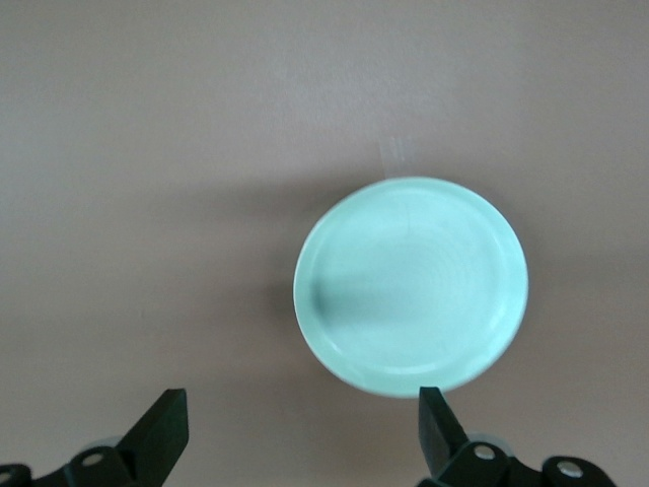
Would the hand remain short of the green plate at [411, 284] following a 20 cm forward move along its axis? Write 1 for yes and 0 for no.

0

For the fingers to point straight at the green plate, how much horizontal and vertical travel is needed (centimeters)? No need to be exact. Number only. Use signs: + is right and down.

[+8, -2]

